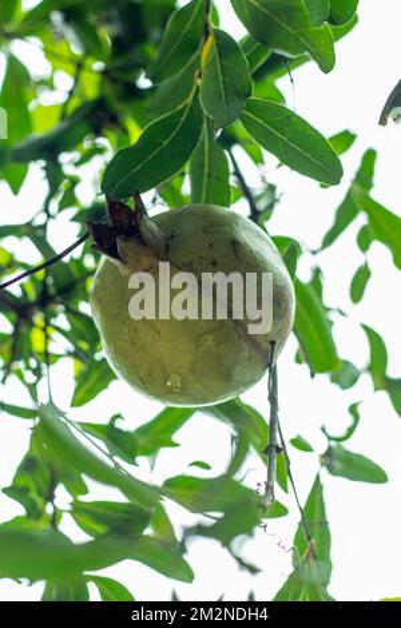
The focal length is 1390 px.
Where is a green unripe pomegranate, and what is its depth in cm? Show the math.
Pixel: (173, 340)
Endpoints: (143, 211), (221, 398)
Size in the image = sqrt((221 - 143)**2 + (398 - 211)**2) = 203 px
Actual size ~ 8.2 cm
Depth = focal length * actual size / size in the image = 1390 * 8.2 / 203 = 56.1 cm
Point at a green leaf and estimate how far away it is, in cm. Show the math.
Pixel: (87, 458)
Endpoints: (39, 414), (151, 505)
Size in the image = sqrt((151 - 39)**2 + (505 - 414)**2) = 144 px
Actual size ~ 4.6 cm
Depth = focal length * actual size / size in the image = 1390 * 4.6 / 144 = 44.4 cm
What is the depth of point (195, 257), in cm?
55.4
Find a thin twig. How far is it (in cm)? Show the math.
Pixel: (272, 429)
Endpoints: (269, 507), (273, 341)
Size in the image = sqrt((273 - 269)**2 + (507 - 341)**2) = 166 px
Actual size ~ 6.2 cm
Depth = focal length * actual size / size in the image = 1390 * 6.2 / 166 = 51.9 cm
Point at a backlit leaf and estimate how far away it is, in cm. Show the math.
Pixel: (292, 140)
Endpoints: (246, 106), (340, 178)
Size in the image = sqrt((340 - 246)**2 + (178 - 106)**2) = 118 px
Actual size ~ 5.1 cm
Depth = focal length * actual size / size in the image = 1390 * 5.1 / 118 = 60.1 cm
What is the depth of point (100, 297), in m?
0.576
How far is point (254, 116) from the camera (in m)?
0.608
